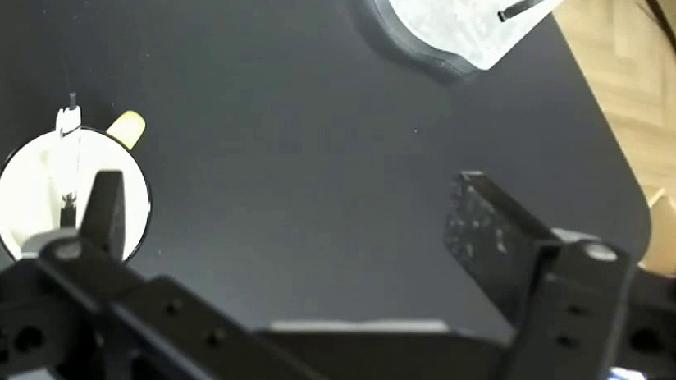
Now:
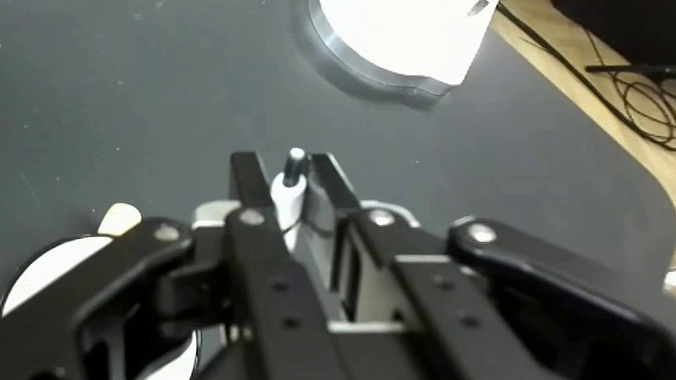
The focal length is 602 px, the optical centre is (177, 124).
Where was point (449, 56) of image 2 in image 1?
[485, 42]
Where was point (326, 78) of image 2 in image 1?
[359, 32]
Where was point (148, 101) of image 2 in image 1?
[187, 17]
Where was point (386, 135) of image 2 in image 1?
[397, 100]
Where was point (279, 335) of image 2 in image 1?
on the gripper
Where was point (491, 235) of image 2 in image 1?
on the gripper
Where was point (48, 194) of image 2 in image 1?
[79, 81]
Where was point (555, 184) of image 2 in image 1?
[542, 182]
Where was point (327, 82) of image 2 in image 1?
[360, 36]
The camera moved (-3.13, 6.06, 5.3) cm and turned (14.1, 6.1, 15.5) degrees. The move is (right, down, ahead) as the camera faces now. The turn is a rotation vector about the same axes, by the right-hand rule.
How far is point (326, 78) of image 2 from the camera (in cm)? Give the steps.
Same point in image 1: (359, 32)
Lens distortion: small
Without the rotation = (359, 32) rotated by (-14.1, -6.1, -15.5) degrees = (279, 145)
Disparity in y = 145 - 78 = 67 px
Pixels from centre = 145 - 124 = 21 px
Depth = (focal length · move down - pixels from centre · move ahead) / disparity = (602 · 6.06 - 21 · 5.3) / 67 = (3648.12 - 111.3) / 67 = 3536.82 / 67 = 52.8 cm
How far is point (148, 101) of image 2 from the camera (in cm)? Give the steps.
Same point in image 1: (187, 17)
Lens distortion: small
Without the rotation = (187, 17) rotated by (-14.1, -6.1, -15.5) degrees = (115, 174)
Disparity in y = 174 - 101 = 73 px
Pixels from centre = 174 - 124 = 50 px
Depth = (focal length · move down - pixels from centre · move ahead) / disparity = (602 · 6.06 - 50 · 5.3) / 73 = (3648.12 - 265) / 73 = 3383.12 / 73 = 46.3 cm
